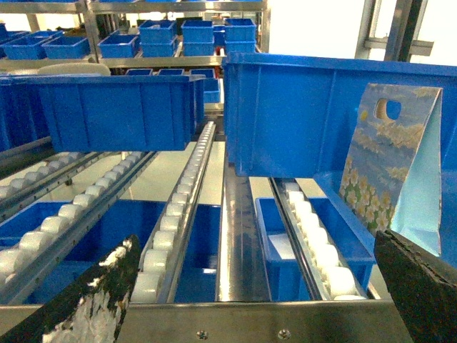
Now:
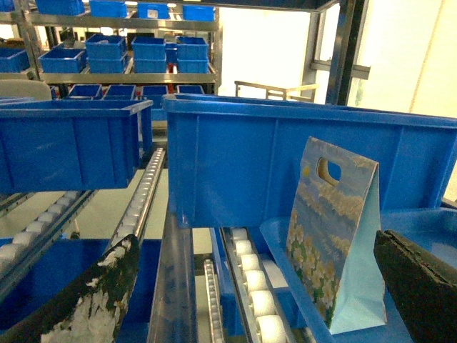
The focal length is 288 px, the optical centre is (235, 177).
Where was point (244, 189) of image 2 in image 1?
[299, 141]
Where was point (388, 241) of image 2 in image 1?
on the gripper
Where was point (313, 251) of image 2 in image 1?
[368, 188]
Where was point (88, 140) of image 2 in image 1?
[152, 104]
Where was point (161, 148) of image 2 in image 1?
[211, 122]
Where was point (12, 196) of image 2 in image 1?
[87, 155]
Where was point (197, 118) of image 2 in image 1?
[259, 69]
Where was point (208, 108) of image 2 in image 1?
[270, 59]
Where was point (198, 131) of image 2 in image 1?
[260, 82]
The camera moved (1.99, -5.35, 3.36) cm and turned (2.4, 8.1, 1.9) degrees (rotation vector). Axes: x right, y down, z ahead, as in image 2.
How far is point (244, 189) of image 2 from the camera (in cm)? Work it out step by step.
In image 1: (299, 141)
Lens distortion: small
With the camera's turn undone = (299, 141) rotated by (-2.4, -8.1, -1.9) degrees = (256, 152)
Disparity in y = 152 - 189 = -37 px
Pixels from centre = 152 - 177 = -25 px
Depth = (focal length * move down - pixels from centre * move ahead) / disparity = (288 * (-5.35) - (-25) * 3.36) / (-37) = (-1540.8 - (-84)) / (-37) = -1456.8 / (-37) = 39.4 cm
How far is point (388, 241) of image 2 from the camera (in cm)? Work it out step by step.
In image 1: it moves with the camera, so can't triangulate
Estimated depth ~ 9.5 cm
